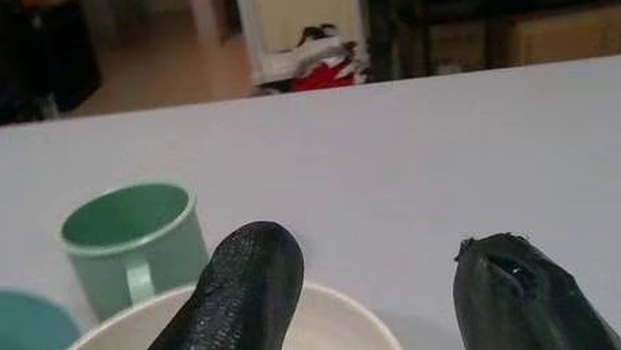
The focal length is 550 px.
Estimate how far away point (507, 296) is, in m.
0.08
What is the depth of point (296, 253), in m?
0.10
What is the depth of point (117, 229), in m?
0.36
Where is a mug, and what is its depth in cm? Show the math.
Position in the image: (148, 259)
Endpoints: (74, 269), (196, 218)
Span in the image = sqrt((196 - 74)^2 + (269 - 218)^2) = 132 px
True span: about 7.4 cm
Depth = focal length * true span / span in the image = 550 * 7.4 / 132 = 30.8 cm
